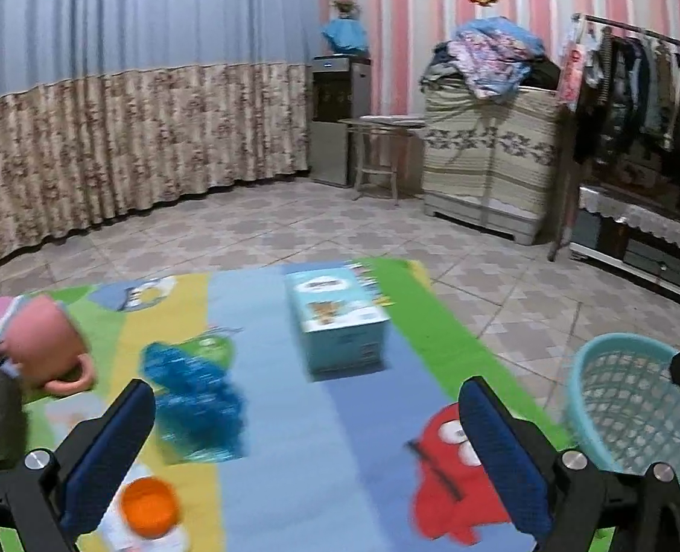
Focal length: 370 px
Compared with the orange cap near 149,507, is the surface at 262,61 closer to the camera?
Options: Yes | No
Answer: No
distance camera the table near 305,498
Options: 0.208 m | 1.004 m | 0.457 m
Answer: 0.208 m
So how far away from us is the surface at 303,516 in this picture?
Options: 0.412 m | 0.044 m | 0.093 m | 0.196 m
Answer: 0.196 m
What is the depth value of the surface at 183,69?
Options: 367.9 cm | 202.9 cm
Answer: 202.9 cm
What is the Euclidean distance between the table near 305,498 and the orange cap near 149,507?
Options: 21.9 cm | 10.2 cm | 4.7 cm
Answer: 10.2 cm
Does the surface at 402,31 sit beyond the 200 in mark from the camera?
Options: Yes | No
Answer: No
